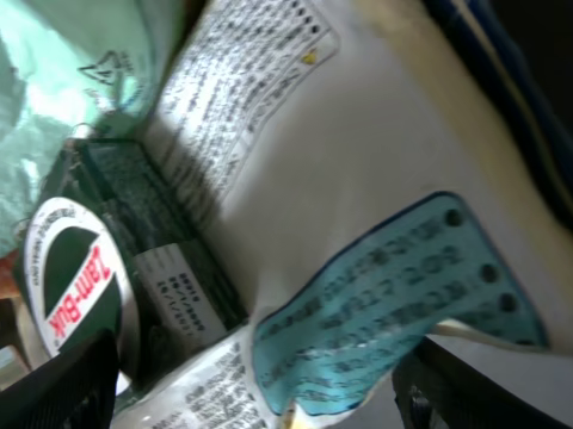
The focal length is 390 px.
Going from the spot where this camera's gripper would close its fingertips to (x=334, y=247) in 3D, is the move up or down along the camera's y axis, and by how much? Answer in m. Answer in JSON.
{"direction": "up", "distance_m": 0.028}

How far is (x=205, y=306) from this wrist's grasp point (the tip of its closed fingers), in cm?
1.8

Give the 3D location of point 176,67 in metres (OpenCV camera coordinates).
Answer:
(-0.027, -0.036, 0.091)

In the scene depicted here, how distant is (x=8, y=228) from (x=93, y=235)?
0.043 metres

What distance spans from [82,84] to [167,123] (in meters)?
0.022

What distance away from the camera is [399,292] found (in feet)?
0.233

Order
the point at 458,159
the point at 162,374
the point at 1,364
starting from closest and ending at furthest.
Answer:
the point at 458,159
the point at 162,374
the point at 1,364

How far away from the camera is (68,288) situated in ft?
0.316

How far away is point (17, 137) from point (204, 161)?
2.22 inches

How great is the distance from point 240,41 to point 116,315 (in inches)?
2.66

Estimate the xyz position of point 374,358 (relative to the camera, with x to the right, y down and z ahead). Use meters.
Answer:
(0.016, 0.027, 0.075)

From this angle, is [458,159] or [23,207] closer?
[458,159]

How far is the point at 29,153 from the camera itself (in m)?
0.101

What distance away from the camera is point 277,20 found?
76 millimetres

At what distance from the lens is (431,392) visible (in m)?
0.074

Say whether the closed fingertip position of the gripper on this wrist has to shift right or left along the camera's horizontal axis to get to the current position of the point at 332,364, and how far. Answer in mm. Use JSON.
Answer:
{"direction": "right", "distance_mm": 19}

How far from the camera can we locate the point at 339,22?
68mm

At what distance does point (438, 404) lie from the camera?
2.78 inches

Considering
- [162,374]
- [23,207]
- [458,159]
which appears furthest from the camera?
[23,207]

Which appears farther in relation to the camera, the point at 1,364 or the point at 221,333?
the point at 1,364

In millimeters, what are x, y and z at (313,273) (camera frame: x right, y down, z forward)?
(5, 12, 78)

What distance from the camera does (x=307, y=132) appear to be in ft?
0.245

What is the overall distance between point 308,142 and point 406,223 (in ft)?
0.076

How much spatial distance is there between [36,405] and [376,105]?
0.255 feet

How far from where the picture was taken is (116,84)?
0.089 meters

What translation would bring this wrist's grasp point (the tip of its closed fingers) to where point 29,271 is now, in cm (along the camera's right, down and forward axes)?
(-6.5, -1.7, 1.1)
